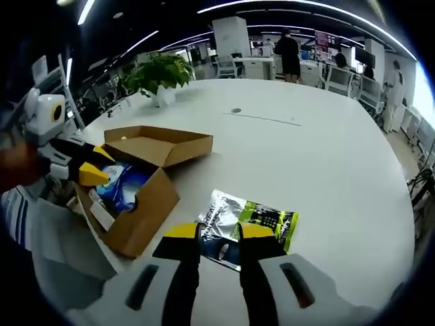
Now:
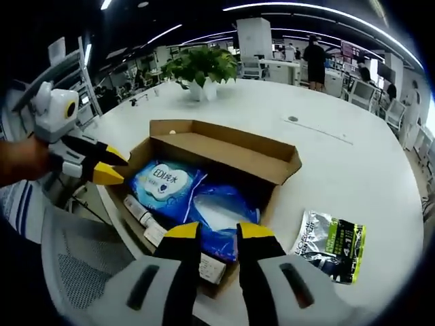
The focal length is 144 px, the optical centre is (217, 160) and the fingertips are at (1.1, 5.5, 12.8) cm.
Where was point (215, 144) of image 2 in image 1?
[150, 143]
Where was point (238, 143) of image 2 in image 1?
[169, 140]
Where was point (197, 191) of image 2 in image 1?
[123, 179]
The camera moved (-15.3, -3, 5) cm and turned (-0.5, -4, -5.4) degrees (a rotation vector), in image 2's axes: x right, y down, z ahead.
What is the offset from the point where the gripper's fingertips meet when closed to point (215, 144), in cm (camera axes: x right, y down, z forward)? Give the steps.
Same point in image 1: (150, 143)
Lens distortion: too large to triangulate
Depth by eye ≈ 33.4 cm
Right of the camera = (x - centre x) × depth / focal length = (215 - 217) × 33.4 / 144 = -0.5 cm
Down from the camera = (y - centre y) × depth / focal length = (144 - 160) × 33.4 / 144 = -3.7 cm
Offset = (right, down, depth) - fingertips = (-0.5, -3.7, 33.4) - (1.1, 5.5, 12.8) = (-1.6, -9.2, 20.6) cm
Between the fingers? no
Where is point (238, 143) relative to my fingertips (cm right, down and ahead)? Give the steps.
Same point in image 1: (169, 140)
Lens distortion: small
Corrected for the turn = (169, 140) rotated by (0.5, 4, 5.4) degrees = (182, 135)
Disparity in x = 182 - 238 = -56 px
Pixels from centre = 182 - 217 = -35 px
Depth = (focal length × move right - pixels from centre × move ahead) / disparity = (144 × (-15.3) - (-35) × 5) / (-56) = (-2203.2 - (-175)) / (-56) = -2028.2 / (-56) = 36.2 cm
Right of the camera = (x - centre x) × depth / focal length = (238 - 217) × 36.2 / 144 = 5.3 cm
Down from the camera = (y - centre y) × depth / focal length = (143 - 160) × 36.2 / 144 = -4.3 cm
Offset = (right, down, depth) - fingertips = (5.3, -4.3, 36.2) - (1.1, 5.5, 12.8) = (4.2, -9.8, 23.4) cm
Between the fingers? no
